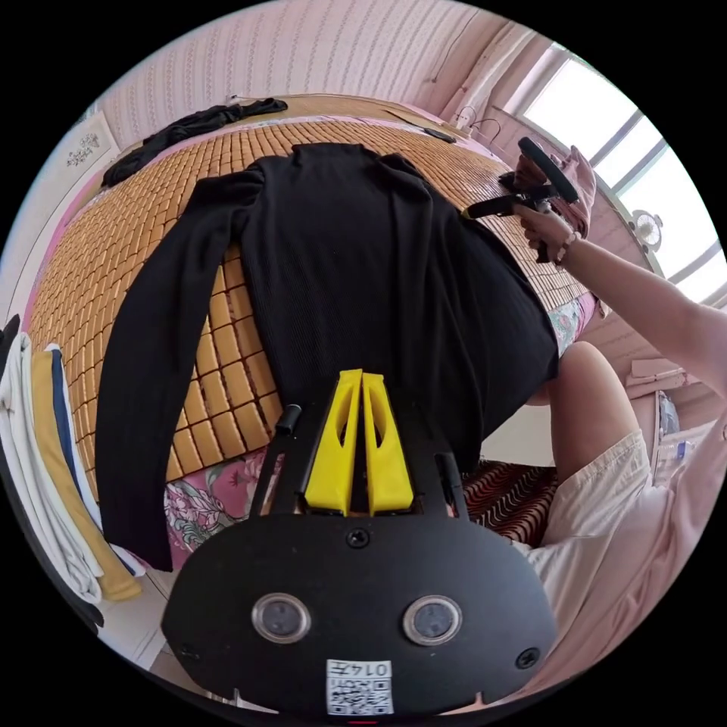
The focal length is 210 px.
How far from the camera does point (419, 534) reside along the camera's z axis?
46mm

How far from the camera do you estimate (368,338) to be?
21.7 cm

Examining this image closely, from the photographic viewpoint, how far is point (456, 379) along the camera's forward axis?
0.23m

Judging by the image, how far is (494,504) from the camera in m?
0.32

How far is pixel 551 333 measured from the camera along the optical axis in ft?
1.05

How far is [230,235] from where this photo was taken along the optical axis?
0.629 feet

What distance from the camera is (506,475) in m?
0.38

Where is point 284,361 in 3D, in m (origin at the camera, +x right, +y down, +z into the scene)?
(-0.074, -0.009, 0.184)

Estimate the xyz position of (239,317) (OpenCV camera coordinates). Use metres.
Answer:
(-0.128, -0.054, 0.190)

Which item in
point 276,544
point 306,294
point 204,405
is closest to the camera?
point 276,544

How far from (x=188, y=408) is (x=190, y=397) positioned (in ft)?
0.04

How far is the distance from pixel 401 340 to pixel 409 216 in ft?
0.70

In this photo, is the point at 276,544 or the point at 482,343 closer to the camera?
the point at 276,544

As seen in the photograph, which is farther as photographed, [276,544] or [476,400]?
[476,400]

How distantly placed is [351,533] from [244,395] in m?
0.17

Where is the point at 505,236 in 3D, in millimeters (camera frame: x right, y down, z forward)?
(319, -308, 369)

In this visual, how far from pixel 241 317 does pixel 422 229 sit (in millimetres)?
267

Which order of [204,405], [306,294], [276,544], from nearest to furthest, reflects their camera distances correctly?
[276,544] → [204,405] → [306,294]

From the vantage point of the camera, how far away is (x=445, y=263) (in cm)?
26.2

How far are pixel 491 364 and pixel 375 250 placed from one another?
0.21 meters

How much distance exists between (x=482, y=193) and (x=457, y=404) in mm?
623

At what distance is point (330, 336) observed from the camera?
20.7 cm
